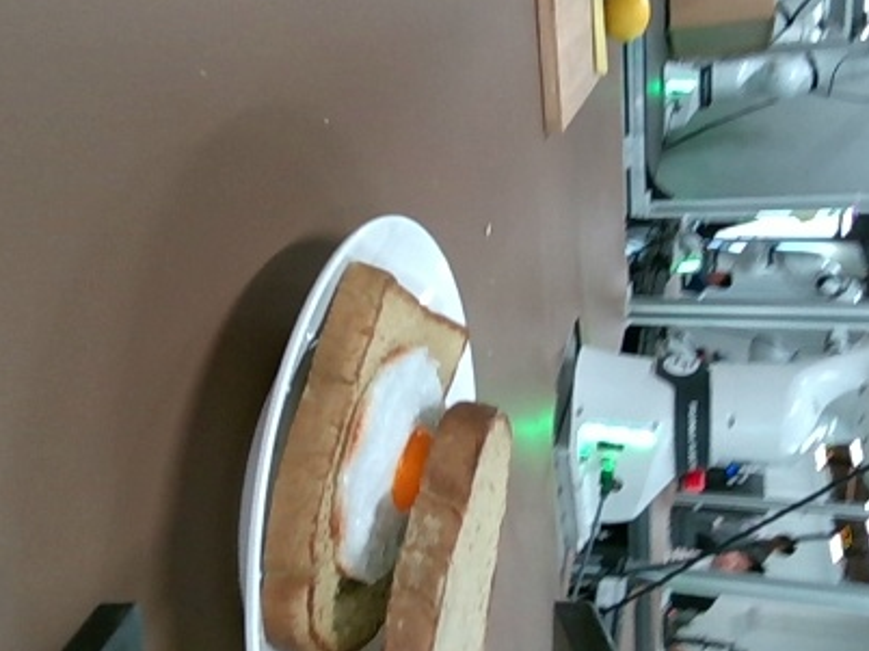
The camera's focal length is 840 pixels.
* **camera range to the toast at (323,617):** 28.8 cm
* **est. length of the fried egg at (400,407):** 8.5 cm
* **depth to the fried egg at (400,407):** 30.7 cm
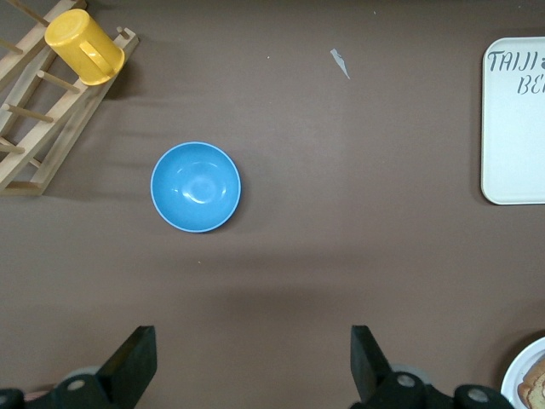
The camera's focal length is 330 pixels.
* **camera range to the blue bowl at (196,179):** 53.1 cm
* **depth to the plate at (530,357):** 54.2 cm
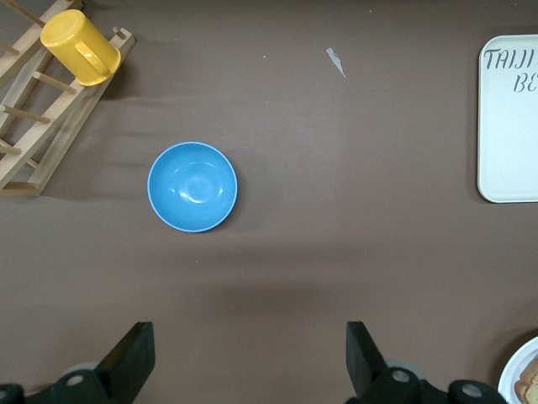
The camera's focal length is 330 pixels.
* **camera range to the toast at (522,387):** 53.9 cm
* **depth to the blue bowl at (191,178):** 52.5 cm
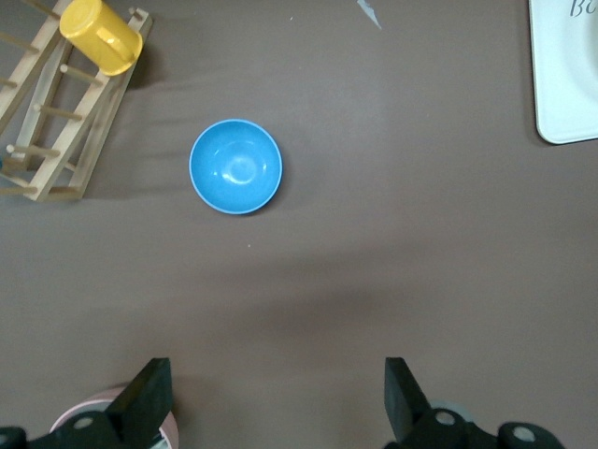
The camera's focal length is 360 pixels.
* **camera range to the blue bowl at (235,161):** 56.0 cm
